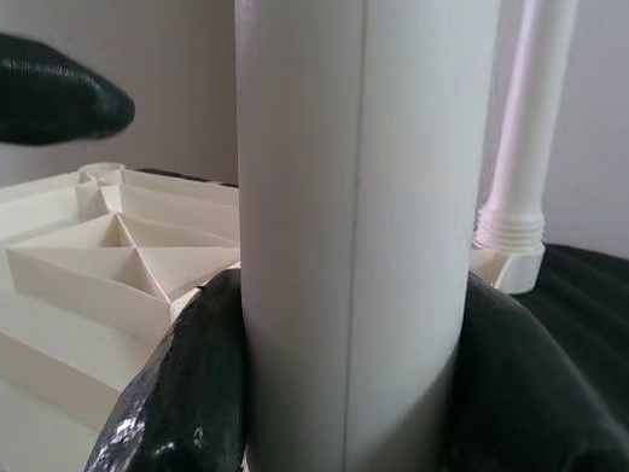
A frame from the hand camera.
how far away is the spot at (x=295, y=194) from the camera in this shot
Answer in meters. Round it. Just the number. 0.06
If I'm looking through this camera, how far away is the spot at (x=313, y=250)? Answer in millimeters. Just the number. 63
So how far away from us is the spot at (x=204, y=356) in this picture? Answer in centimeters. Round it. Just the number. 6
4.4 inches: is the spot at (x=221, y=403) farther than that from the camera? No.
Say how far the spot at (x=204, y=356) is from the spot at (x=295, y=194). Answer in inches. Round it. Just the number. 1
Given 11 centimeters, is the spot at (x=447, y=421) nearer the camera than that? Yes.
